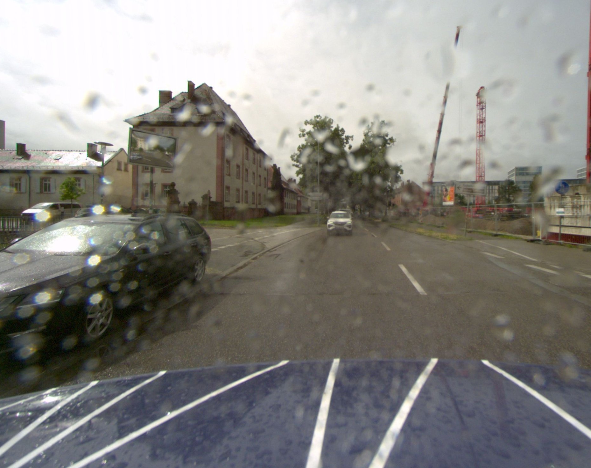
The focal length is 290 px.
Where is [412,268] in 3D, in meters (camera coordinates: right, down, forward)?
(3.37, 1.00, 7.96)

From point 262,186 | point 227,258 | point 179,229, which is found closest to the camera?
point 179,229

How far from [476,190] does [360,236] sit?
284 inches

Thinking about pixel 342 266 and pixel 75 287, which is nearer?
pixel 75 287

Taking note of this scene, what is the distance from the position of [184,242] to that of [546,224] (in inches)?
721

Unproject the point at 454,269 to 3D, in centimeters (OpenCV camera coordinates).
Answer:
(445, 101, 764)

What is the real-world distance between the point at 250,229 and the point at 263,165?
31866 millimetres

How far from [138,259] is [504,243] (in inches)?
612

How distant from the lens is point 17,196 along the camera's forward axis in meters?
40.0

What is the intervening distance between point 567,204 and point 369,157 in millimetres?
37574

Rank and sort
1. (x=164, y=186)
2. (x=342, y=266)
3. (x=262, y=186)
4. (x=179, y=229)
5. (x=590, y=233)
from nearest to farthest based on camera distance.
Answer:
(x=179, y=229)
(x=342, y=266)
(x=590, y=233)
(x=164, y=186)
(x=262, y=186)

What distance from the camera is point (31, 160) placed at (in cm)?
4125

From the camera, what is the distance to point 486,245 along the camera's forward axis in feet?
42.6

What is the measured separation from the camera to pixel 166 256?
5.30m

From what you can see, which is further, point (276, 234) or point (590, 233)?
point (276, 234)

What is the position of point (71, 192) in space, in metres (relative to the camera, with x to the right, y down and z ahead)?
(-22.20, -4.36, 32.62)

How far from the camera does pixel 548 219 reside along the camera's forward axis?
14.4 m

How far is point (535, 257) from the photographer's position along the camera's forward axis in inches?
379

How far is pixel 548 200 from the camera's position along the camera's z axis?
1436cm

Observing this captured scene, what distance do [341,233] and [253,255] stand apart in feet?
32.2

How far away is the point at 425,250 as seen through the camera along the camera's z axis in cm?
1151

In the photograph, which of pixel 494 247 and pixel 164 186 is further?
pixel 164 186

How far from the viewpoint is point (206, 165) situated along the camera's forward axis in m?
35.9
